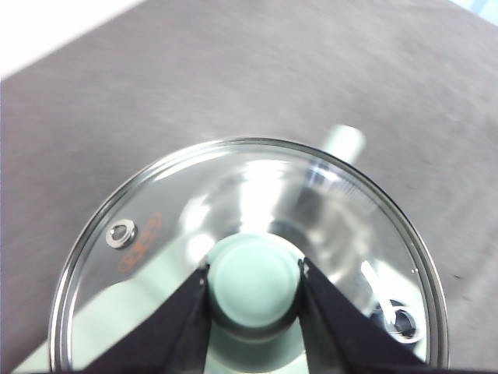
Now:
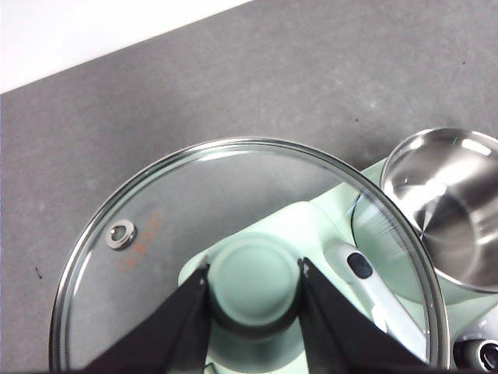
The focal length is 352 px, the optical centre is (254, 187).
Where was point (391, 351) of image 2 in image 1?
on the gripper
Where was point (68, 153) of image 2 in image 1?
out of view
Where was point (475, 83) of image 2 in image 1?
[308, 90]
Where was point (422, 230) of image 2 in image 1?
hidden
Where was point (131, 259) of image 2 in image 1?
moved
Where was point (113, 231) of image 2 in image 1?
moved
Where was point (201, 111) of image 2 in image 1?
[6, 193]
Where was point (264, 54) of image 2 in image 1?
[77, 106]
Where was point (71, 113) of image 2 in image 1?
out of view
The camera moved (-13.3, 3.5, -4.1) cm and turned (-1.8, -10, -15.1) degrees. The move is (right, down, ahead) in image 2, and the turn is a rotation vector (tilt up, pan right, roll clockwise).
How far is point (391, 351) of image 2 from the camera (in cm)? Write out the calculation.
In image 1: it moves with the camera, so can't triangulate
Depth: about 7.1 cm
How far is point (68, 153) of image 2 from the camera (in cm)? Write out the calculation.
In image 1: out of view, so can't triangulate
Depth: about 46.9 cm
